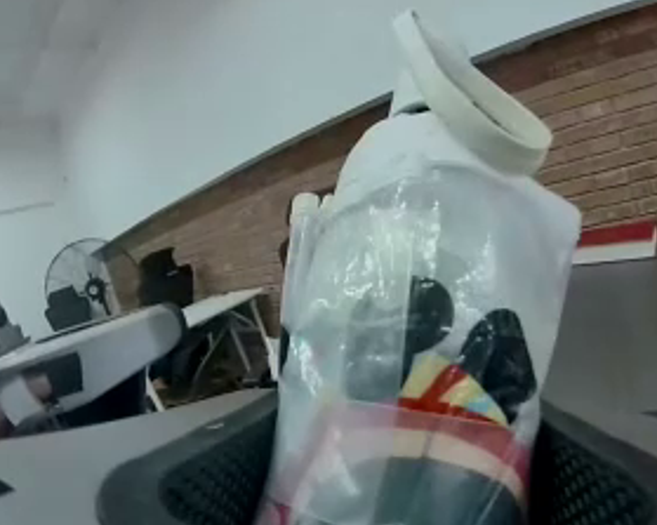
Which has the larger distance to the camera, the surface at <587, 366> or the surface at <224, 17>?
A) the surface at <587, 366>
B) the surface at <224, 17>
B
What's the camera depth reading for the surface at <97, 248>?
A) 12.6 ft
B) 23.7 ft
A
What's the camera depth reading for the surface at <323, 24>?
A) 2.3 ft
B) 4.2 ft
B
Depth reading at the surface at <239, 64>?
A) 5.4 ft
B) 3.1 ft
A
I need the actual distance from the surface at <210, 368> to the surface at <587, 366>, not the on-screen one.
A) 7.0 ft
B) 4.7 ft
A
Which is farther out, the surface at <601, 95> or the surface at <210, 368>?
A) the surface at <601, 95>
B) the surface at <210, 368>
B
